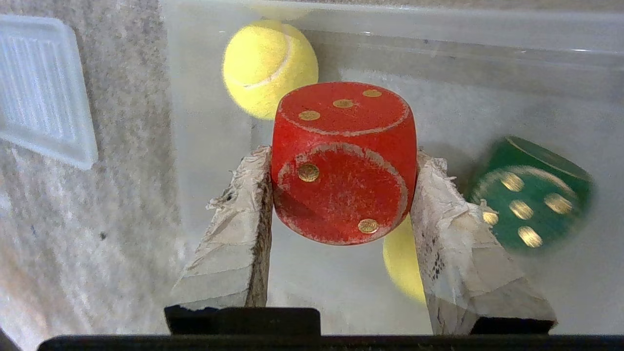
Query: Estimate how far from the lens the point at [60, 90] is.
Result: 45.9 cm
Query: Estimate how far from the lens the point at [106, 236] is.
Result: 50.5 cm
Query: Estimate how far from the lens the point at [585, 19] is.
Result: 16.8 cm
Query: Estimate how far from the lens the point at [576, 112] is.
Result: 18.0 cm
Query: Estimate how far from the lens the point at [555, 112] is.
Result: 18.5 cm
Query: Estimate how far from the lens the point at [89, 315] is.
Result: 62.8 cm
